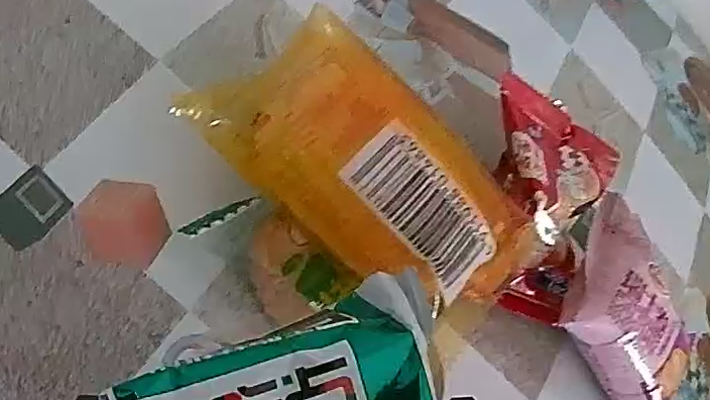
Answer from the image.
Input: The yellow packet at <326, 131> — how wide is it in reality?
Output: Roughly 1.9 in
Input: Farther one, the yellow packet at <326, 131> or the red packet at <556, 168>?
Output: The red packet
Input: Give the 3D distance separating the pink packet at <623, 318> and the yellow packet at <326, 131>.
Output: Roughly 5.4 in
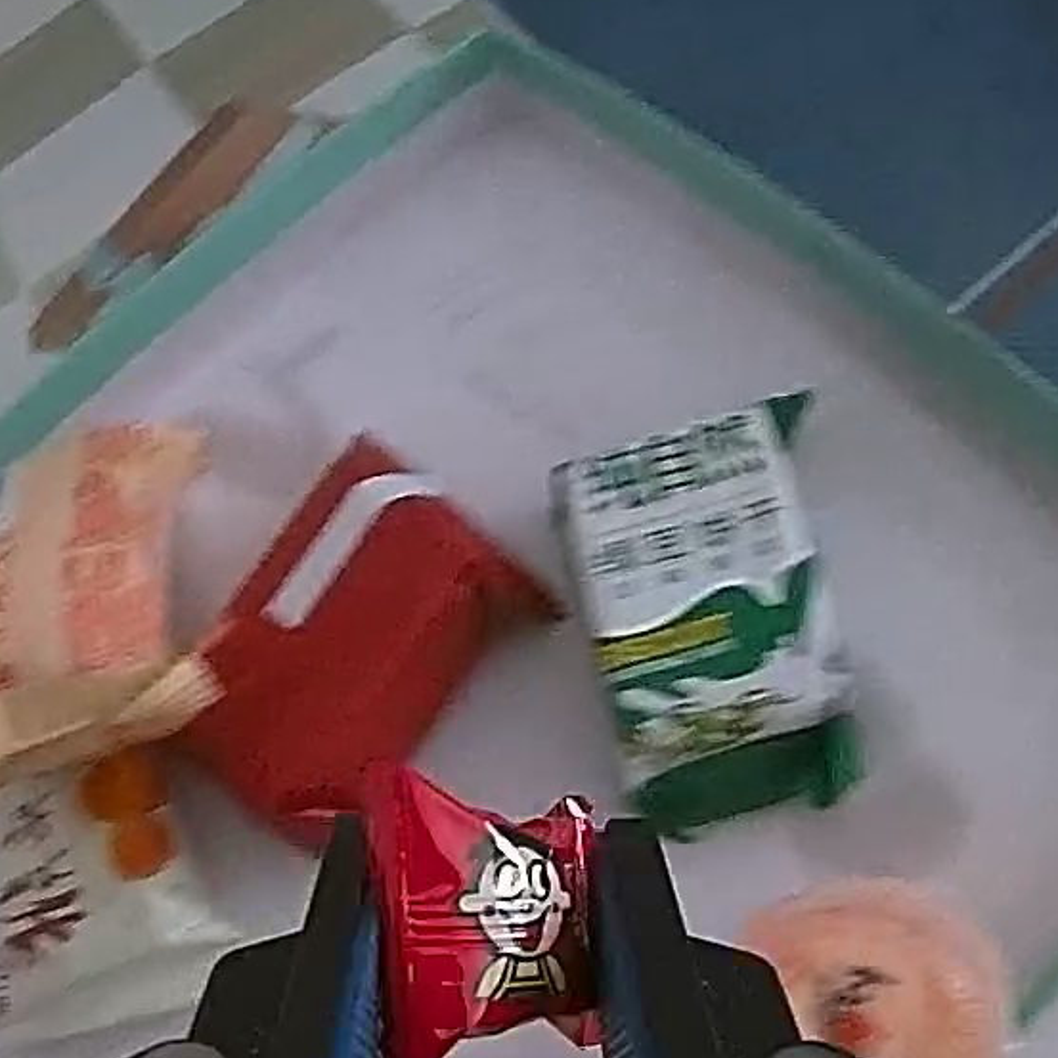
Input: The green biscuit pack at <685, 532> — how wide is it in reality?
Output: Roughly 1.6 in
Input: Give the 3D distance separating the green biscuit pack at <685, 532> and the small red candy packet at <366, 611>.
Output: Roughly 2.3 in
